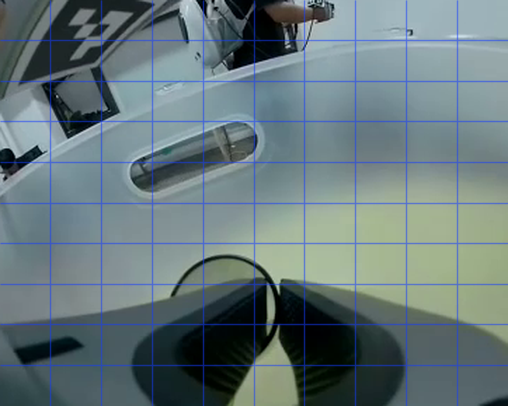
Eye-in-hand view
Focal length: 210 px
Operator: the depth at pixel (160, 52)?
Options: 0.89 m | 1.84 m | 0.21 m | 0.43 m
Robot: 1.84 m
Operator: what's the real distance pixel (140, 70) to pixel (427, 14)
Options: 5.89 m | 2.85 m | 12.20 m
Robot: 2.85 m
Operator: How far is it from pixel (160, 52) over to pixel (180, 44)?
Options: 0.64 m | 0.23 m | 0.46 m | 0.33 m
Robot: 0.23 m
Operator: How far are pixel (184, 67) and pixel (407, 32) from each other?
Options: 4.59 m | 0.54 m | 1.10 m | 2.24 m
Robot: 2.24 m
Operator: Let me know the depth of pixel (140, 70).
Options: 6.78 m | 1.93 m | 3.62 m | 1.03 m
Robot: 1.93 m
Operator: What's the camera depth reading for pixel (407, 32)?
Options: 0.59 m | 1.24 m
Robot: 1.24 m
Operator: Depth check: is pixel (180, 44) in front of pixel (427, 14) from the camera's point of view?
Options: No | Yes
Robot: No
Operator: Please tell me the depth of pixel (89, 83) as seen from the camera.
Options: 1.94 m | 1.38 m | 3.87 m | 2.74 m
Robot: 1.94 m
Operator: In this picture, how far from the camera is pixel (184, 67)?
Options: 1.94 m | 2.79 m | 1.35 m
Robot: 1.94 m
